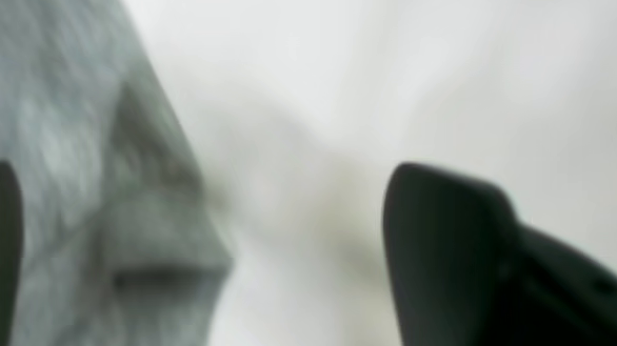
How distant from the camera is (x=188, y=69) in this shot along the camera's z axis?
17.3cm

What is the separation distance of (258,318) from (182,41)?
0.085 metres

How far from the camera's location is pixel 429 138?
6.77 inches

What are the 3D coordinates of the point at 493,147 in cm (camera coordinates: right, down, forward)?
(4.9, -0.6, 17.2)

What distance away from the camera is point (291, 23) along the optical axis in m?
0.179

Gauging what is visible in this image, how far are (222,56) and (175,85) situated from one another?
0.017 meters

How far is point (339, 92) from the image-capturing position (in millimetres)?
174

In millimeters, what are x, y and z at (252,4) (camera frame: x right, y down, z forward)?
(-18, -50, 179)

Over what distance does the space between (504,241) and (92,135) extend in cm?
12.4

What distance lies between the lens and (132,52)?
172 mm

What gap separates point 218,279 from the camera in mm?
158

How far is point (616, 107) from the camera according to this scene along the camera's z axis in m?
0.177

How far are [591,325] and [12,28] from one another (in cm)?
17.1

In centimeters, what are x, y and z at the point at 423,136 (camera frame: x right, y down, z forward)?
(3.1, -1.0, 17.2)

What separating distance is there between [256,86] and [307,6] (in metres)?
0.029

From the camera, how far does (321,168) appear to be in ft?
0.553

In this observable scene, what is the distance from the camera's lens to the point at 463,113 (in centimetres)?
17.4

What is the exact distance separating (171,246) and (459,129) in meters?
0.087
